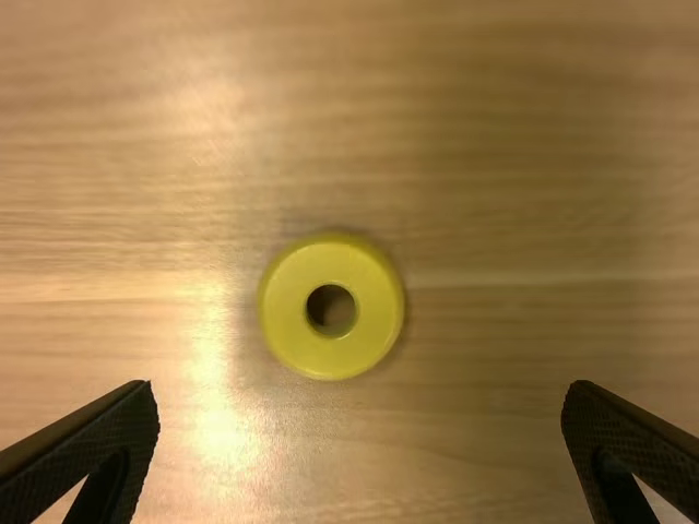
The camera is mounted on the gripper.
the spot at pixel x=449, y=153 observed depth (m): 0.141
d(the spot at pixel x=556, y=254, the spot at pixel x=452, y=192) (m): 0.042
the spot at pixel x=449, y=153 to the spot at pixel x=551, y=247 straight line (m): 0.047
the spot at pixel x=376, y=96 depth estimate (m): 0.139
estimated 3D distance, the spot at pixel x=33, y=222 to the spot at pixel x=376, y=96 (m): 0.120
the spot at pixel x=551, y=247 z distance from camera (m): 0.145
the spot at pixel x=33, y=222 depth value (m): 0.139
